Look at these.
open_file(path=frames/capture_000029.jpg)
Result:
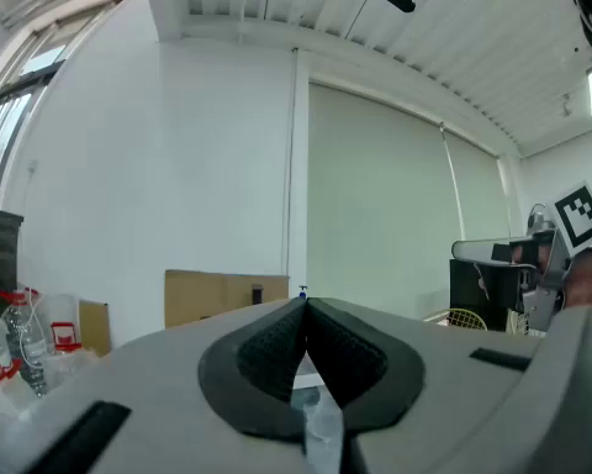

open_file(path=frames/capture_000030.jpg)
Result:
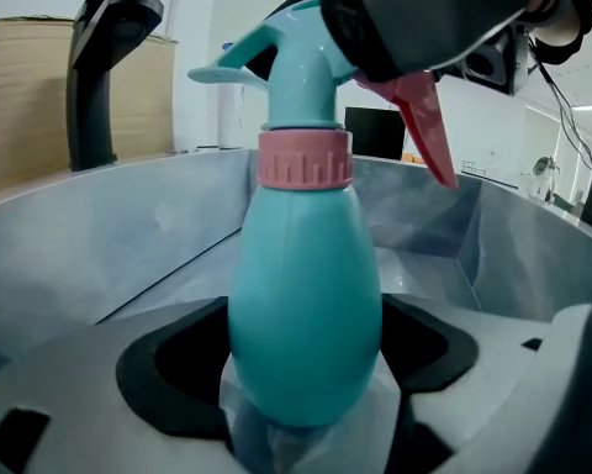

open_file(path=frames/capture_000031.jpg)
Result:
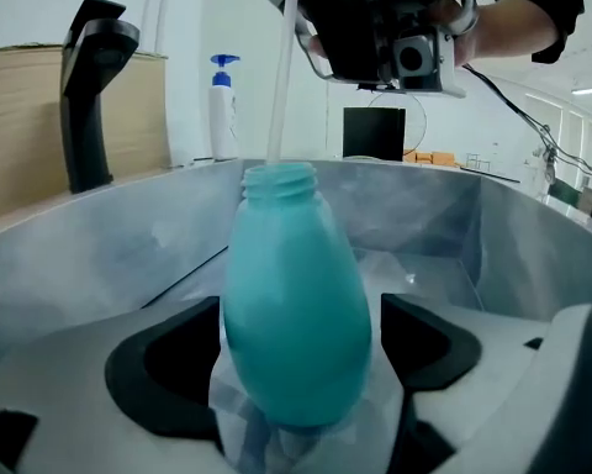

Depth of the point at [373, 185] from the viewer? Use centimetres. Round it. about 23 centimeters
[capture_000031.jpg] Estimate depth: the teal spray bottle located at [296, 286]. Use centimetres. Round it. about 7 centimeters
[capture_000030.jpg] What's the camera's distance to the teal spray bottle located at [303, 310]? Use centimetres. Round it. about 7 centimeters
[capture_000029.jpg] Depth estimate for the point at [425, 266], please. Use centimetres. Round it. about 151 centimeters
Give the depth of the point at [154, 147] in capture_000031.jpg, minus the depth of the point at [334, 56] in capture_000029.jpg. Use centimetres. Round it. -91 centimeters
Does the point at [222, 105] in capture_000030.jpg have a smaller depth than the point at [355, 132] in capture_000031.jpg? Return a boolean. true
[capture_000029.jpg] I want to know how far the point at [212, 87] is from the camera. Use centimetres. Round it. about 96 centimeters
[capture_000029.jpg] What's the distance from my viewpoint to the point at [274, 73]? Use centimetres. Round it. about 107 centimeters
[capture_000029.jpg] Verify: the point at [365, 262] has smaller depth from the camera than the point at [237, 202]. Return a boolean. false
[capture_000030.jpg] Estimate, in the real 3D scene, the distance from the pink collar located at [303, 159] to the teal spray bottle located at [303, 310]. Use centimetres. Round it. about 6 centimeters
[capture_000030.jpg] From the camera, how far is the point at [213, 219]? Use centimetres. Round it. about 26 centimeters
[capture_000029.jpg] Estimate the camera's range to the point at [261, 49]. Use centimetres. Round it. about 105 centimeters
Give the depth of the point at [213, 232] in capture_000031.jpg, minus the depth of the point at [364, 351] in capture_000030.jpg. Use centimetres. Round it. 19 centimeters
